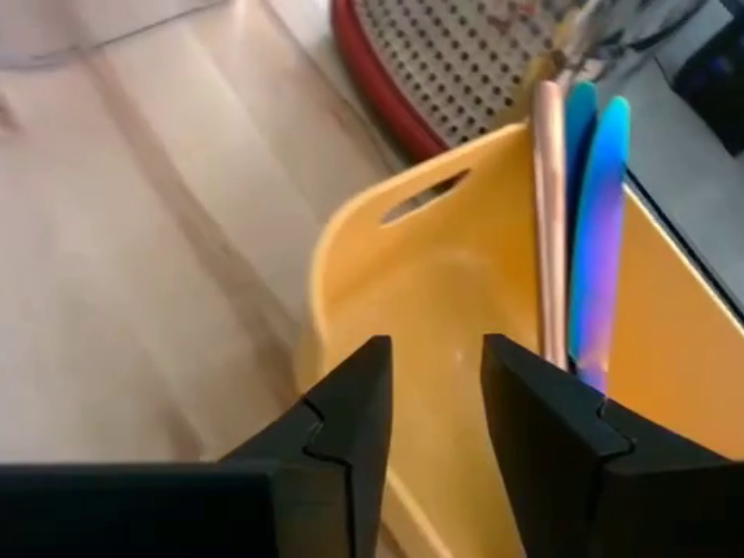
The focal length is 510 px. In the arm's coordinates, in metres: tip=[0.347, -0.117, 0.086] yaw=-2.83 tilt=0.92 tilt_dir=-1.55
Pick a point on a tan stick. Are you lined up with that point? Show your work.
Tan stick: pixel (549, 217)
Where the gripper would land, going straight down: (344, 439)
Gap right in the image ~ 0.059 m
Gap up in the image ~ 0.072 m
Image right, in the arm's axes = (cos(yaw), sin(yaw)) = (cos(-2.83), sin(-2.83)) = (-0.952, -0.307)
Image up, in the arm's axes = (-sin(yaw), cos(yaw)) = (0.307, -0.952)
Move = gap right * image right + gap up * image up = 0.059 * (-0.952, -0.307) + 0.072 * (0.307, -0.952) = (-0.034, -0.087) m
New position = tip + move = (0.347, -0.117) + (-0.034, -0.087) = (0.313, -0.204) m
Length of the move = sqrt((-0.034)**2 + (-0.087)**2) = 0.093 m
Lined up (within 0.02 m)? 0.093 >= 0.02, so no
